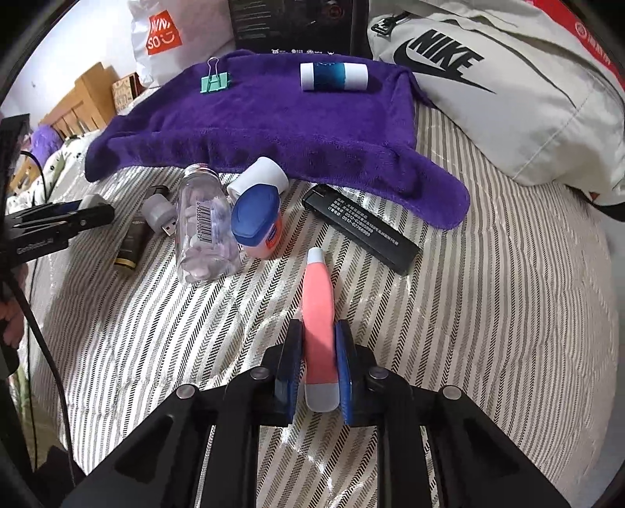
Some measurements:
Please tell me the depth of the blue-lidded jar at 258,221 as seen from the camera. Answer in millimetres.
Estimated at 116 millimetres.

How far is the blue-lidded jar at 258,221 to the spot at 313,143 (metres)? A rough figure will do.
approx 0.06 metres

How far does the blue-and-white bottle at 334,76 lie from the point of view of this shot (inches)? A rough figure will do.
I'd say 8 inches.

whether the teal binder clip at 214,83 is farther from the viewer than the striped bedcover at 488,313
yes

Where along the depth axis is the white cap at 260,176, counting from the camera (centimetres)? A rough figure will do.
Looks like 14 centimetres.

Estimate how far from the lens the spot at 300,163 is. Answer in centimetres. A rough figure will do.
15 centimetres or so.

